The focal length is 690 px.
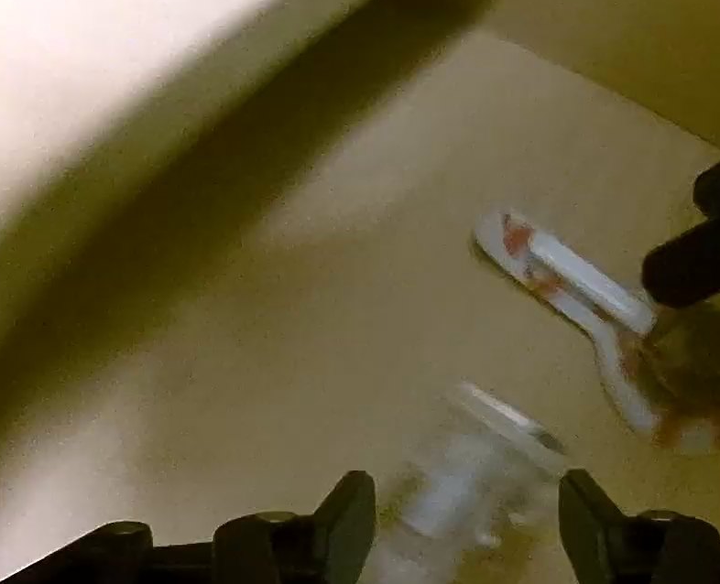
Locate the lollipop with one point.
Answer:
(708,359)

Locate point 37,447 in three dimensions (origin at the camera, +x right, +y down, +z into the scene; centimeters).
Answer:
(-9.0, 4.1, 16.9)

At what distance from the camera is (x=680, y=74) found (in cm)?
24.6

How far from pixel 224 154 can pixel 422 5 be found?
113 millimetres

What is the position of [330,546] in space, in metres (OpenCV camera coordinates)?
(-0.005, 0.037, 0.095)

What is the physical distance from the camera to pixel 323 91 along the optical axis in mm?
240

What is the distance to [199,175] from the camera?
0.218 meters

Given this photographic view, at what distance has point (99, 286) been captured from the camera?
0.195 metres

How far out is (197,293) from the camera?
0.642ft

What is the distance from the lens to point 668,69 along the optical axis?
247mm

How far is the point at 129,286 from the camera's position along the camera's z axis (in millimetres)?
196

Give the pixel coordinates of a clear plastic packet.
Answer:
(461, 513)

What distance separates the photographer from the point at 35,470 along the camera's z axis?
0.166 metres
